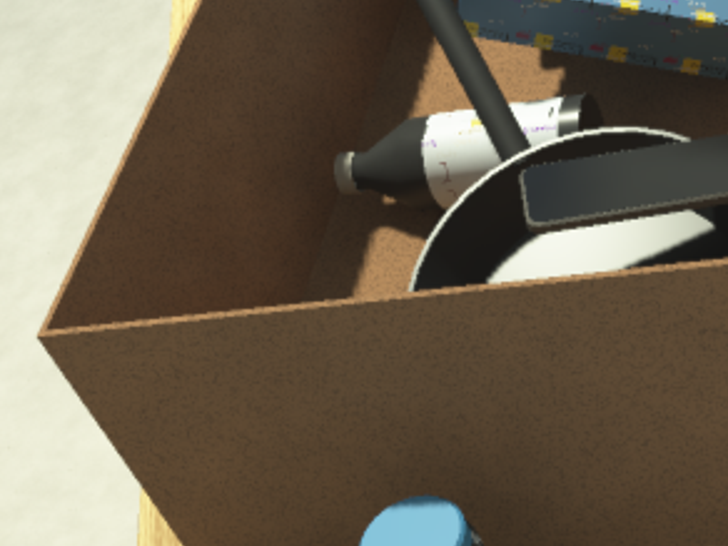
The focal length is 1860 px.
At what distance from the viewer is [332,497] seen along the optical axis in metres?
1.083

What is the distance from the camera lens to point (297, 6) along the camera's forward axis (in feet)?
4.490

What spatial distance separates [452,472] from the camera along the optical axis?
1041 millimetres

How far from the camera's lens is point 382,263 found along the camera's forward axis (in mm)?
1323

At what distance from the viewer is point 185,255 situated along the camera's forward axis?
1.183m

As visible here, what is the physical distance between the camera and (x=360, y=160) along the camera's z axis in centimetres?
134.0

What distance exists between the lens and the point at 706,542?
3.399 ft

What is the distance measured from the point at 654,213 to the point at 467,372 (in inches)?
7.39

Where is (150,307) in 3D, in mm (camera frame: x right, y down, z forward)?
(-128, 21, 1139)

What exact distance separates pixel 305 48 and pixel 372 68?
12.0 cm

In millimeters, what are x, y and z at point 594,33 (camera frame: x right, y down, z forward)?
(160, -166, 1278)

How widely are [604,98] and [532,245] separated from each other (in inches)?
7.98

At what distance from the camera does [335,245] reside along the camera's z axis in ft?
4.452
